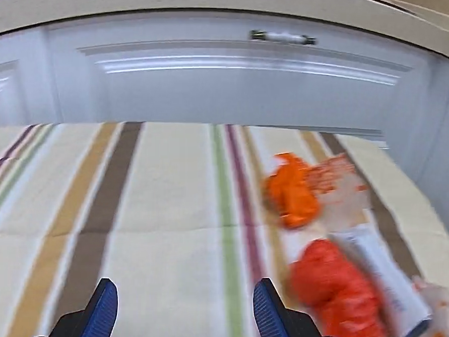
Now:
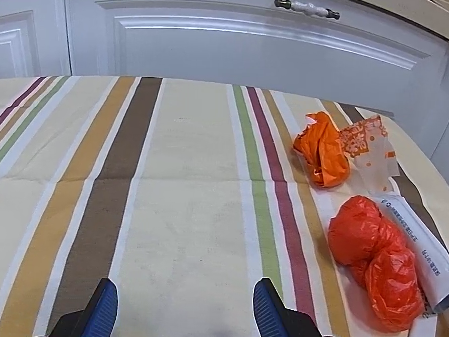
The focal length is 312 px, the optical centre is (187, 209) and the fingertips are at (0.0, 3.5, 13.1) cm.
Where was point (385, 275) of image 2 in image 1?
[340, 317]
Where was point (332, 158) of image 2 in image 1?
[298, 199]
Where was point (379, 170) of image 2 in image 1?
[349, 204]
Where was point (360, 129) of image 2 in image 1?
[327, 168]
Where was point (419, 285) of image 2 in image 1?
[380, 322]
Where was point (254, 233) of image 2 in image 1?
[220, 280]
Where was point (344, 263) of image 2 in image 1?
[307, 305]
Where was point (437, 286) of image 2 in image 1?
[400, 321]
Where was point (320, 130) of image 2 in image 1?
[286, 173]
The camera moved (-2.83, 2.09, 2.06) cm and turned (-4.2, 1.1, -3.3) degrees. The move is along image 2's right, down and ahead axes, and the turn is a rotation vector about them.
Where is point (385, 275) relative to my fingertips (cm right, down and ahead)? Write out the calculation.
In image 1: (340, 317)
Lens distortion: too large to triangulate
Estimated depth ≈ 15.1 cm
Right of the camera ≈ 11.5 cm
Down from the camera ≈ 3.8 cm
Offset = (right, down, depth) - fingertips = (11.5, 3.8, 15.1) - (0.0, 3.5, 13.1) = (11.5, 0.3, 2.0) cm
Between the fingers? no
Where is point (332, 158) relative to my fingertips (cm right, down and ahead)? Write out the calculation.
In image 1: (298, 199)
Lens distortion: too large to triangulate
Estimated depth ≈ 23.7 cm
Right of the camera ≈ 12.1 cm
Down from the camera ≈ -4.3 cm
Offset = (right, down, depth) - fingertips = (12.1, -4.3, 23.7) - (0.0, 3.5, 13.1) = (12.1, -7.8, 10.6) cm
Between the fingers? no
